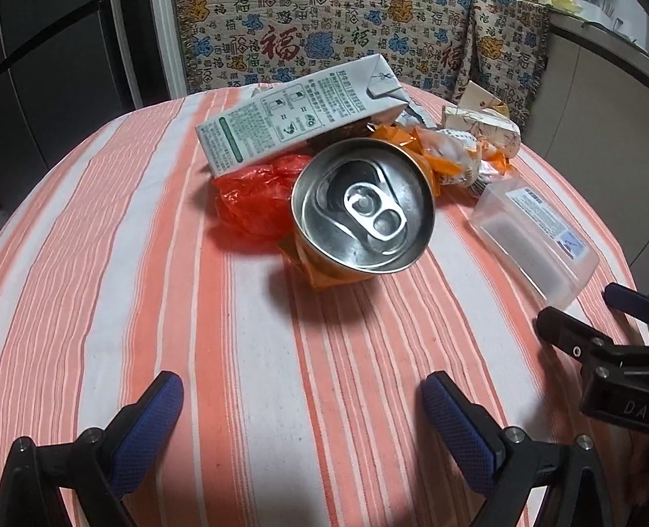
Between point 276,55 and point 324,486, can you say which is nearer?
point 324,486

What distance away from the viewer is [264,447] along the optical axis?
0.090 meters

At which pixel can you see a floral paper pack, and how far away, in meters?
(487, 129), 0.223 meters

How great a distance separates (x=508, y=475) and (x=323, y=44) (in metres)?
0.990

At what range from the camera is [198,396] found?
0.100m

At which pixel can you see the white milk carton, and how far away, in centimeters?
[297,113], 14.4 centimeters

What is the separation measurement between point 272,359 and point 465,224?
0.491 ft

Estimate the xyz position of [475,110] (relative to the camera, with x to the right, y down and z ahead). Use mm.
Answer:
(194, -196, 296)

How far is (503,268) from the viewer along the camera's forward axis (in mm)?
155

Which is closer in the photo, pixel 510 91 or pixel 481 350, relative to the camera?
pixel 481 350

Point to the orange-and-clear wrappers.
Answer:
(449, 153)

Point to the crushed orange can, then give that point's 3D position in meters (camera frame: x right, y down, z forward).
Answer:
[361,212], at (0.013, -0.018, 0.103)

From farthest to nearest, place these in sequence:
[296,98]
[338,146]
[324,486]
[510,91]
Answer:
[510,91] → [296,98] → [338,146] → [324,486]

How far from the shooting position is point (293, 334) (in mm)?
122

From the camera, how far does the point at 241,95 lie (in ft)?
1.072

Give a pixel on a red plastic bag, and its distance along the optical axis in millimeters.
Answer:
(254,196), 132 millimeters

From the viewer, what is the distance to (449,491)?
3.10 inches

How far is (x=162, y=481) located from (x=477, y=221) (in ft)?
0.722

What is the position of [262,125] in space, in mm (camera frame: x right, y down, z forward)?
(-32, -76, 143)

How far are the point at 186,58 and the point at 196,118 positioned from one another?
65.2 centimetres

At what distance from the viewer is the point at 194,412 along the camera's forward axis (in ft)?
0.313

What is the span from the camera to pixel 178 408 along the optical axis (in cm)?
9.2
